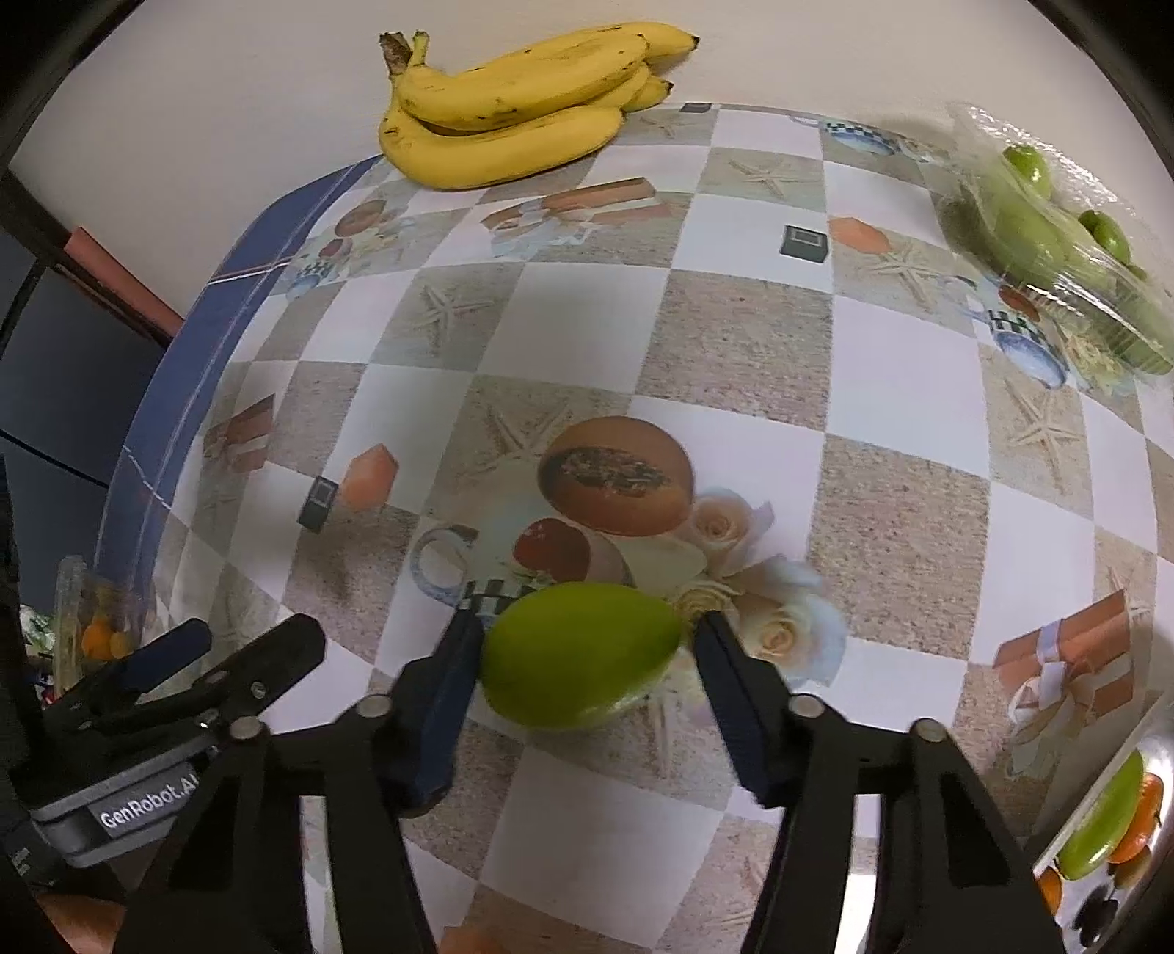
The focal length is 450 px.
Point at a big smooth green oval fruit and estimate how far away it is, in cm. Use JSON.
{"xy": [572, 654], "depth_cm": 10.2}
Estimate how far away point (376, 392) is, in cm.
18.6
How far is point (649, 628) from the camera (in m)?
0.107
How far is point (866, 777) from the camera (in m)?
0.059
